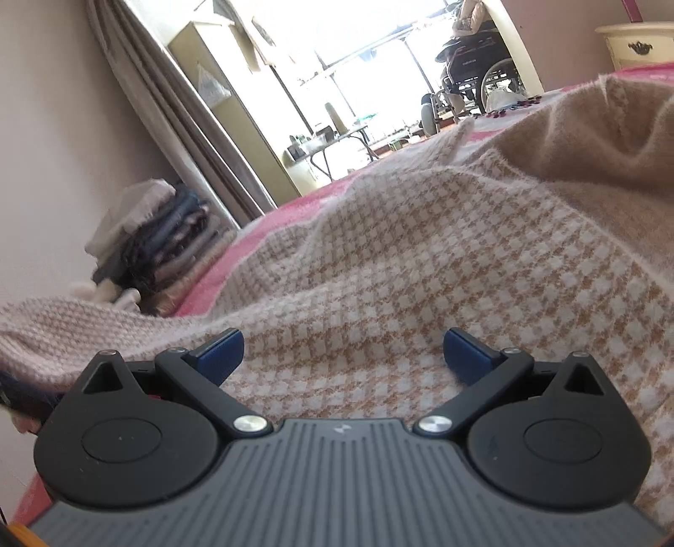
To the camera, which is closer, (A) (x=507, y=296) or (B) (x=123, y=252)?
(A) (x=507, y=296)

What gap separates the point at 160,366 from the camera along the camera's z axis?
77 mm

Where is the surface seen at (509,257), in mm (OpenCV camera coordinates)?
(85, -8, 148)

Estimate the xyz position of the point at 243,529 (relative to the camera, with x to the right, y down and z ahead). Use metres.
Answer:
(-0.015, 0.038, 0.033)

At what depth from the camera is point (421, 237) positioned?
19.6 centimetres

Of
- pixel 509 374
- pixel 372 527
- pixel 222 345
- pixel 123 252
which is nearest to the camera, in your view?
pixel 372 527

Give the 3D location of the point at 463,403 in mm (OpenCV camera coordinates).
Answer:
(28, 31, 66)

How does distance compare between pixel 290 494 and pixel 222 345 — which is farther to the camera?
pixel 222 345

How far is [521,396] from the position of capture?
0.254 ft

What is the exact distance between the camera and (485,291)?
14.7 centimetres

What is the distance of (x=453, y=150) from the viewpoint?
0.259 m

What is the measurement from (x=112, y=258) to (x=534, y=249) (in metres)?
0.580

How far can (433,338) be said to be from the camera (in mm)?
149

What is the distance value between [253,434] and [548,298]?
12.9 cm

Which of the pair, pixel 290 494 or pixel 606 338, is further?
pixel 606 338

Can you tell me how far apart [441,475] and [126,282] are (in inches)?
21.00

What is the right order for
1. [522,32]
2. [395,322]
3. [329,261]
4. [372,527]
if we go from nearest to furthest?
[372,527]
[395,322]
[329,261]
[522,32]

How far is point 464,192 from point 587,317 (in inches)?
4.59

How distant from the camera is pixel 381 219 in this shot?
224 millimetres

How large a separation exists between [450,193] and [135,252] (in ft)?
1.551

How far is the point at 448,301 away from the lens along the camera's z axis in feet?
0.513

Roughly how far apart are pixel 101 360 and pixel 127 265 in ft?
1.476

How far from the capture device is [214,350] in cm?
10.4
